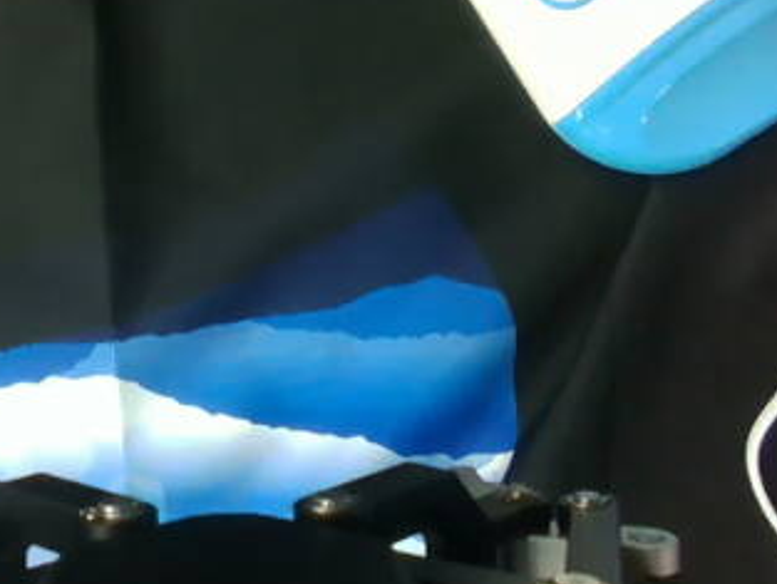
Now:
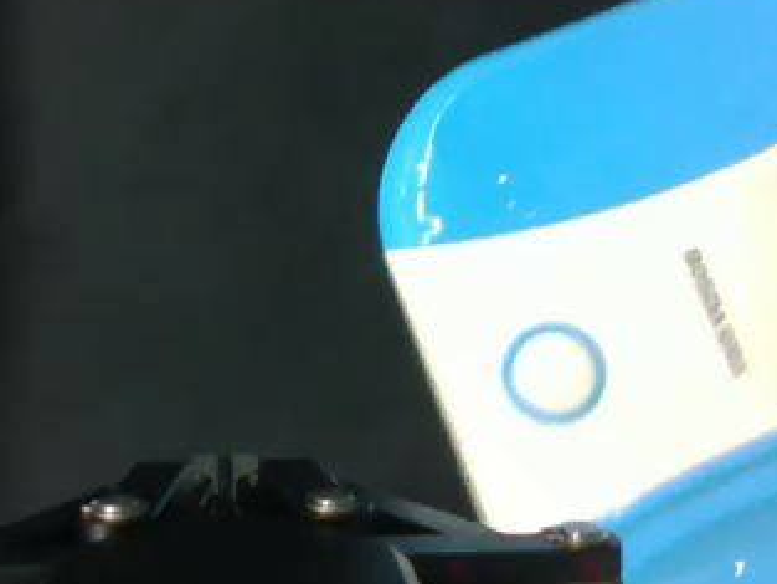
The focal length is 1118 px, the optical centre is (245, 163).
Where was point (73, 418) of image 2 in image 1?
[209, 96]
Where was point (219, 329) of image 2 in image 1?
[306, 7]
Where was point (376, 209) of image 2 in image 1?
out of view
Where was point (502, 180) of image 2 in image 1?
out of view
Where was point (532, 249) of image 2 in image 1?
out of view
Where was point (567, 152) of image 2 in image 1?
out of view
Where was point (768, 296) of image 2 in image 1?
out of view
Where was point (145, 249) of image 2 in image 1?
out of view
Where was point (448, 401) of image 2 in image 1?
[491, 20]
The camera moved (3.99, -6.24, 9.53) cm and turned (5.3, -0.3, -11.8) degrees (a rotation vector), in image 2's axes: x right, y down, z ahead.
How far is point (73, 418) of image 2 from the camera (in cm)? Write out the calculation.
Same point in image 1: (209, 96)
Lens distortion: small
Without the rotation = (209, 96) rotated by (-5.3, 0.3, 11.8) degrees = (219, 193)
Shift in y = 193 - 418 = -225 px
Pixels from centre = 193 - 163 = 30 px
Depth = (focal length * move down - pixels from centre * move ahead) / shift = (1118 * (-6.24) - 30 * 9.53) / (-225) = (-6976.32 - 285.9) / (-225) = -7262.22 / (-225) = 32.3 cm
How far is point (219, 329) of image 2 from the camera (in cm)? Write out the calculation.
Same point in image 1: (306, 7)
Lens distortion: small
Without the rotation = (306, 7) rotated by (-5.3, 0.3, 11.8) degrees = (331, 127)
Shift in y = 127 - 329 = -202 px
Pixels from centre = 127 - 163 = -36 px
Depth = (focal length * move down - pixels from centre * move ahead) / shift = (1118 * (-6.24) - (-36) * 9.53) / (-202) = (-6976.32 - (-343.08)) / (-202) = -6633.24 / (-202) = 32.8 cm
